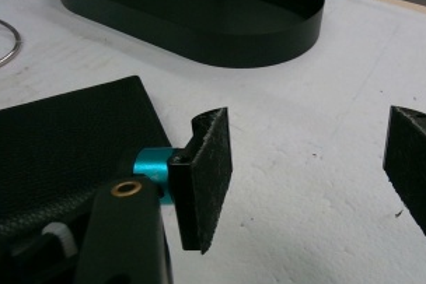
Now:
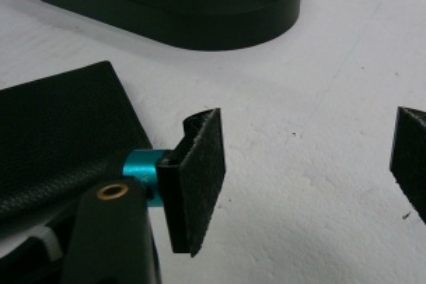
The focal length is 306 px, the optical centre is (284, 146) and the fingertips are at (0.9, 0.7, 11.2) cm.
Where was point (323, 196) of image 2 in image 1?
[342, 219]
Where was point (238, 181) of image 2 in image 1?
[260, 200]
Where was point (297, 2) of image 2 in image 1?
[318, 22]
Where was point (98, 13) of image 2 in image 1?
[126, 26]
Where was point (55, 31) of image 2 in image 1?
[85, 42]
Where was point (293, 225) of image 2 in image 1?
[314, 247]
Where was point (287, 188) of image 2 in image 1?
[308, 209]
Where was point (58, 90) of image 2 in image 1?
[90, 102]
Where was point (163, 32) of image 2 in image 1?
[188, 48]
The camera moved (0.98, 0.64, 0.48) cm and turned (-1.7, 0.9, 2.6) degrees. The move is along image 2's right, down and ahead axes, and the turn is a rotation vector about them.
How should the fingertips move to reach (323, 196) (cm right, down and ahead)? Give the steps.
Match in image 1: (342, 219)
Lens distortion: small
With the camera's turn undone = (342, 219) rotated by (1.7, -0.9, -2.6) degrees = (340, 207)
Disparity in x = 340 - 323 = 17 px
Pixels from centre = 340 - 284 = 56 px
Depth = (focal length * move right - pixels from centre * move ahead) / disparity = (306 * 0.98 - 56 * 0.48) / 17 = (299.88 - 26.88) / 17 = 273 / 17 = 16.1 cm
Right of the camera = (x - centre x) * depth / focal length = (323 - 284) * 16.1 / 306 = 2.1 cm
Down from the camera = (y - centre y) * depth / focal length = (196 - 146) * 16.1 / 306 = 2.6 cm
From the fingertips = (right, down, depth) - fingertips = (2.1, 2.6, 16.1) - (0.9, 0.7, 11.2) = (1.2, 1.9, 4.9) cm
Between the fingers? no
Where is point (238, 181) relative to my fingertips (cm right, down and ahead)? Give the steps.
Match in image 1: (260, 200)
Lens distortion: small
With the camera's turn undone = (260, 200) rotated by (1.7, -0.9, -2.6) degrees = (258, 192)
Disparity in x = 258 - 238 = 20 px
Pixels from centre = 258 - 284 = -26 px
Depth = (focal length * move right - pixels from centre * move ahead) / disparity = (306 * 0.98 - (-26) * 0.48) / 20 = (299.88 - (-12.48)) / 20 = 312.36 / 20 = 15.6 cm
Right of the camera = (x - centre x) * depth / focal length = (238 - 284) * 15.6 / 306 = -2.3 cm
Down from the camera = (y - centre y) * depth / focal length = (181 - 146) * 15.6 / 306 = 1.8 cm
From the fingertips = (right, down, depth) - fingertips = (-2.3, 1.8, 15.6) - (0.9, 0.7, 11.2) = (-3.2, 1.1, 4.4) cm
Between the fingers? no
